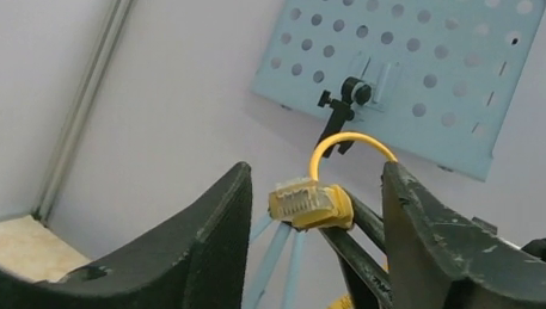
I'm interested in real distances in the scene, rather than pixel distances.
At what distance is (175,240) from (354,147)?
736 millimetres

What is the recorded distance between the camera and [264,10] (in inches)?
34.14

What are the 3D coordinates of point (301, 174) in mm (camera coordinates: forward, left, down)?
(865, -49, 32)

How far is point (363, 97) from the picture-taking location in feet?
2.304

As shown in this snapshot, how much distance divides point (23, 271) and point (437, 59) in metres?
0.727

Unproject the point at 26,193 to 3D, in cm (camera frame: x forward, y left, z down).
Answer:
(104.6, 47.1, 7.3)

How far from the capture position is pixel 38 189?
1066 millimetres

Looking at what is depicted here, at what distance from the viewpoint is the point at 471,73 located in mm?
662

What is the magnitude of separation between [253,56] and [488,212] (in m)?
0.453

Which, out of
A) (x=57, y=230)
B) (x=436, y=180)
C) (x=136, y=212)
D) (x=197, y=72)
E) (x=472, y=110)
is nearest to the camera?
(x=472, y=110)

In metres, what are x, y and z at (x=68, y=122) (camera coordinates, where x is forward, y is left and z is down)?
(1.035, 0.394, -0.065)

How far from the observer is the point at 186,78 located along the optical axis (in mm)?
943

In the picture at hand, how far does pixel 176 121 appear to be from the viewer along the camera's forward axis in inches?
37.81

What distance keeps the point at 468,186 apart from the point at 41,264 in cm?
70.7

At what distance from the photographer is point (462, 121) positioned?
0.662 m

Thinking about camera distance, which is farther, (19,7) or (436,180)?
(19,7)

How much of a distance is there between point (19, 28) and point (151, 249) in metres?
0.869

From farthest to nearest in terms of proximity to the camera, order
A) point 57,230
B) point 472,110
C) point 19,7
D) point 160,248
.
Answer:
point 57,230 → point 19,7 → point 472,110 → point 160,248

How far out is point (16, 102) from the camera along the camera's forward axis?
2.980 feet

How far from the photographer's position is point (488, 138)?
0.646 m

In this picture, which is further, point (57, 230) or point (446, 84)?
point (57, 230)

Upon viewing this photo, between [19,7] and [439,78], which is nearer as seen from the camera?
[439,78]

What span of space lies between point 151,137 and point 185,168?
93 millimetres
